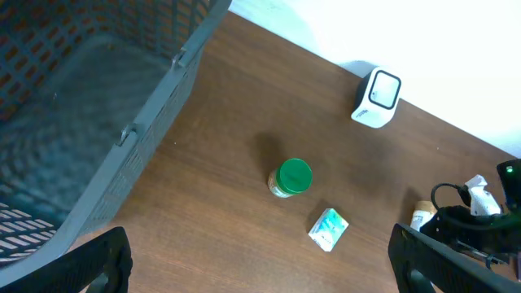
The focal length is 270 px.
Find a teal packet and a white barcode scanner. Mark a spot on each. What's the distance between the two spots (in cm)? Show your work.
Teal packet: pixel (328, 229), depth: about 54.6 cm
White barcode scanner: pixel (380, 85), depth: about 64.1 cm
Difference in the image plane: about 35.5 cm
Depth difference = 64.1 - 54.6 = 9.5 cm
Straight-line distance = sqrt(difference in the image plane^2 + depth difference^2) = sqrt(35.5^2 + 9.5^2) = 36.7 cm
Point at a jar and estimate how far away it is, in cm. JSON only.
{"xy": [290, 179], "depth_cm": 50.0}
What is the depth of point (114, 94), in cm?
53.1
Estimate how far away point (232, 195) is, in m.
0.54
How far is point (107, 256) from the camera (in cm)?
8.4
